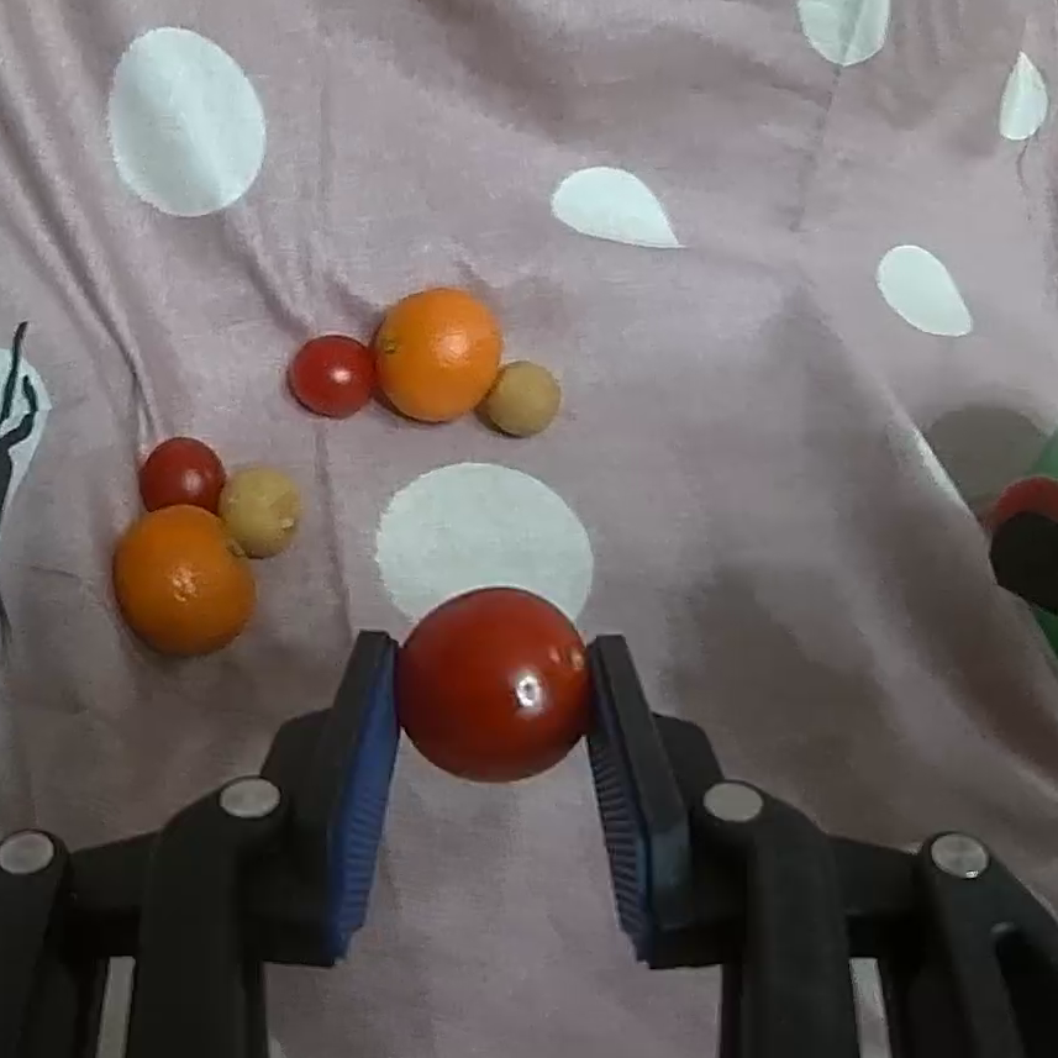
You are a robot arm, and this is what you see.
Ranking the objects by how close they appear to the image's bottom edge, closest first, does the orange at (438, 342) rank above the cherry tomato at (494, 672)? no
In a camera coordinate system whose z axis points into the scene, would the cherry tomato at (494, 672) sit at a higher z than the orange at (438, 342)? no
For which would a laser rangefinder at the camera measure a longer light flight time: the orange at (438, 342) or the cherry tomato at (494, 672)? the orange
Would the spotted cloth at (89, 36) mostly fit inside a crop of the image's left half? yes
